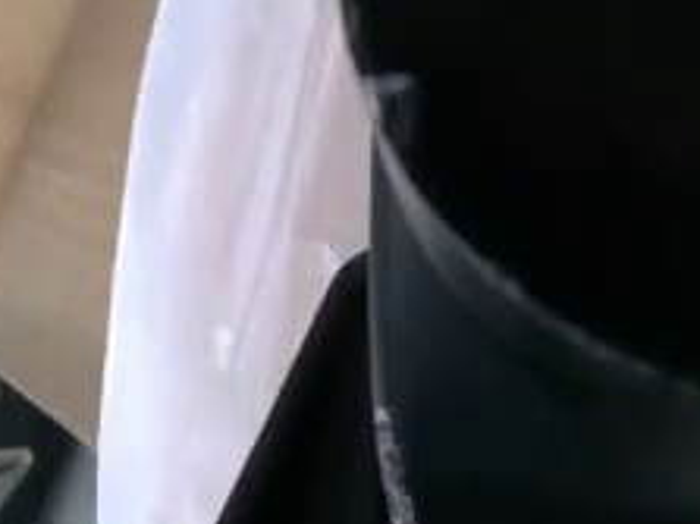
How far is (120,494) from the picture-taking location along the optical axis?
1.097ft

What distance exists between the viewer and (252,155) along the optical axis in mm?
380

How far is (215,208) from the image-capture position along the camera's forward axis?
370 millimetres

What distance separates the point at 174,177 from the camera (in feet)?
1.202

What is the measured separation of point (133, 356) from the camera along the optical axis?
34.7 cm

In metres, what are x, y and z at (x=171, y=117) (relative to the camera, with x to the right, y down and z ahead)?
(-0.060, -0.049, 0.369)

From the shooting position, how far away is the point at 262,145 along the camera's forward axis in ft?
1.253

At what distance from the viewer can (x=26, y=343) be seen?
0.690 m

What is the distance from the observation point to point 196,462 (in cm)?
34.1

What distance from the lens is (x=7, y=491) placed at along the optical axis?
6.160 ft
